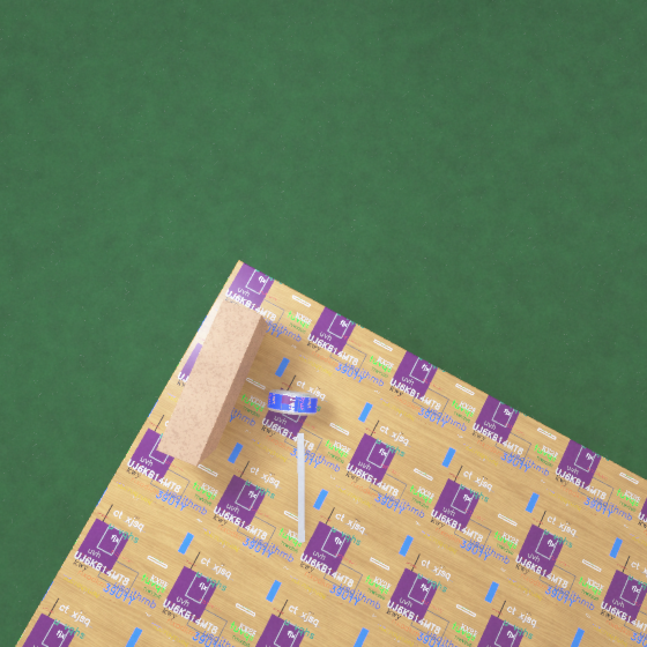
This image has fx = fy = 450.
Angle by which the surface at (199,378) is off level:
0 deg
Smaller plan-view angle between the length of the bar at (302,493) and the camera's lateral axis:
89 deg
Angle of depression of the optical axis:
83 deg
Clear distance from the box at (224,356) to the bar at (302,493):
12.5 cm
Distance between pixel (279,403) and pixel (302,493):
18.1 cm
